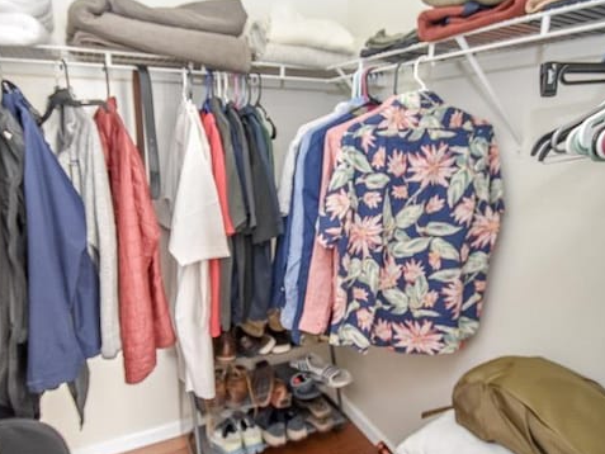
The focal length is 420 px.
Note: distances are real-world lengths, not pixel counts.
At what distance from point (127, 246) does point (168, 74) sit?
2.34 ft

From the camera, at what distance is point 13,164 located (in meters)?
1.05

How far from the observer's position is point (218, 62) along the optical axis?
1438 mm

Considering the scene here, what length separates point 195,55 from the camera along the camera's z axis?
4.57 feet

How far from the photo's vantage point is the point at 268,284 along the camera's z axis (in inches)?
62.2

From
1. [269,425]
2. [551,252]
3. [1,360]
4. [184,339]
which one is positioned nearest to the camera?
[1,360]

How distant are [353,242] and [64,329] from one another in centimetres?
81

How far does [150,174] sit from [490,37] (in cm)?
107

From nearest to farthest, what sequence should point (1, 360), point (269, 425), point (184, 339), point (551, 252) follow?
point (1, 360) → point (551, 252) → point (184, 339) → point (269, 425)

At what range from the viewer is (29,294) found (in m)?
1.07

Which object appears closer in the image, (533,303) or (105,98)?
(533,303)

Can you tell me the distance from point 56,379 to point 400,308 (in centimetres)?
96

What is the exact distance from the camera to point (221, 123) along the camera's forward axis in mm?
1425

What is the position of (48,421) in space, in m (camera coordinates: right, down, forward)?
(-1.03, 0.79, 1.73)

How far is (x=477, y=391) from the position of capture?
3.40 ft

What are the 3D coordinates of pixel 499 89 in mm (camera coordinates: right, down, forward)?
(604, -422, 1299)

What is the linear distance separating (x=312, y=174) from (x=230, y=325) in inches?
25.2

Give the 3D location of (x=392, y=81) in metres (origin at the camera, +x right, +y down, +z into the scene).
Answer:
(0.37, -0.59, 1.74)

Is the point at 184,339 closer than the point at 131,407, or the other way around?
the point at 184,339

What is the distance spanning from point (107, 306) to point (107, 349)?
0.13 metres

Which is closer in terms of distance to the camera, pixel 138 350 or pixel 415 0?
pixel 138 350

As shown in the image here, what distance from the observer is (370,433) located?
1999 mm

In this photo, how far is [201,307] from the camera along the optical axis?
4.90 feet
